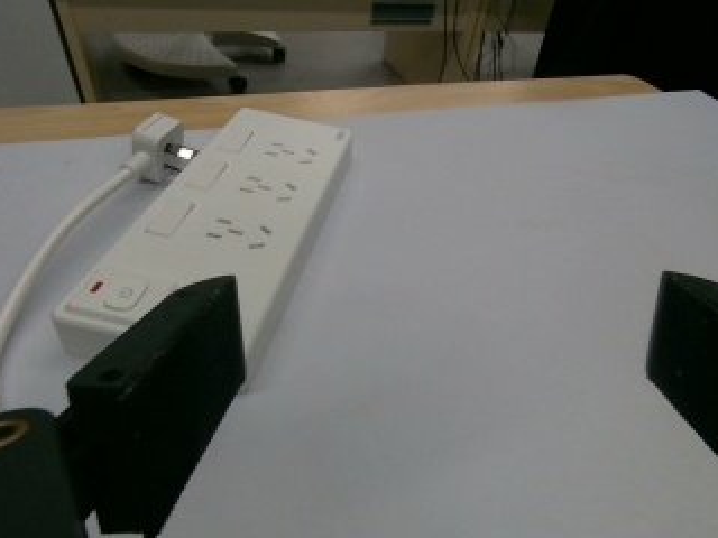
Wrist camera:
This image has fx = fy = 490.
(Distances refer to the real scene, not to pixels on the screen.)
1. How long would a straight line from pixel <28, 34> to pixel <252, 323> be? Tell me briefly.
124 cm or so.
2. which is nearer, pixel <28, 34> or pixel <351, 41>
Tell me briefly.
Pixel <28, 34> is closest.
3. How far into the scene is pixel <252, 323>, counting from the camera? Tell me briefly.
22 cm or so.
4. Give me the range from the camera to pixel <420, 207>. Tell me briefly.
Around 35 cm.
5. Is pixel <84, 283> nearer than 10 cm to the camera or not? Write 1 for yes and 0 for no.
0
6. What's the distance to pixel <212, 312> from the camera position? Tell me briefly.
The depth is 9 cm.
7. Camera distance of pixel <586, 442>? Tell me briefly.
Somewhere near 22 cm.
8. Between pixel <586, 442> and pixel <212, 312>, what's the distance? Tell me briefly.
I'd say 20 cm.
